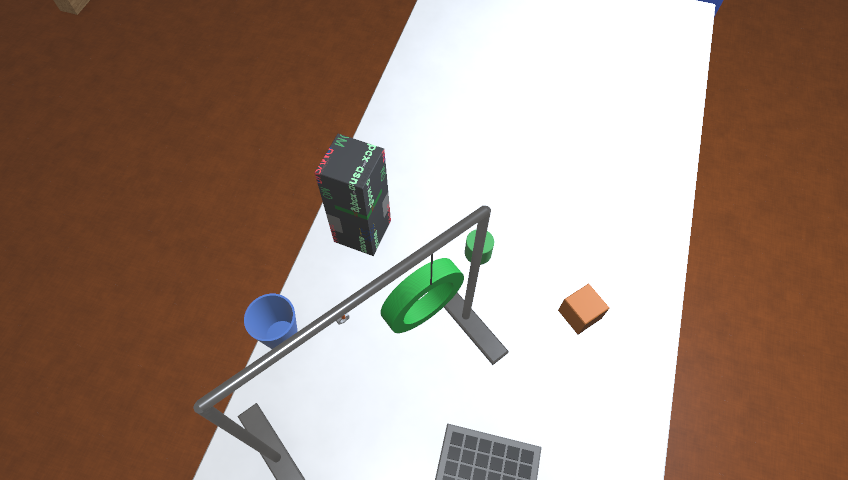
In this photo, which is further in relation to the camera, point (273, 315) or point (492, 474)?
point (273, 315)

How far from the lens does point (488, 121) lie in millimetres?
1062

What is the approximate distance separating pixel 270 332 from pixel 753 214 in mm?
1682

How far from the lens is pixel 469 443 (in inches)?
30.63

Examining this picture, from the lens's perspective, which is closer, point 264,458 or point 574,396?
point 264,458

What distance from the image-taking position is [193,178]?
1962 millimetres

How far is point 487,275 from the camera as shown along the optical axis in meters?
0.915

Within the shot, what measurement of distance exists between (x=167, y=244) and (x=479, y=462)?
1.420 metres

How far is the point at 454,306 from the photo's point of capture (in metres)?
0.877

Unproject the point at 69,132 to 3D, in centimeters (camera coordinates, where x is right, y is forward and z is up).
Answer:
(-125.0, 205.3, 37.9)

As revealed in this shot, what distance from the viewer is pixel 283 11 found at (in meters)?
2.350

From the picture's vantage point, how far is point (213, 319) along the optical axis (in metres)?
1.723

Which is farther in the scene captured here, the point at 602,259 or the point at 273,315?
the point at 602,259

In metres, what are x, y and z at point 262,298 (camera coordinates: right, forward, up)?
(-0.226, 0.814, -0.082)

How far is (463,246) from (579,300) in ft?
0.665

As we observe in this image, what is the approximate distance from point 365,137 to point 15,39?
201.9 centimetres

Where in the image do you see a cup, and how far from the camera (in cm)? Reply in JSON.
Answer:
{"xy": [271, 319], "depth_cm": 86.0}

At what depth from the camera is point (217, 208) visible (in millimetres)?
1906
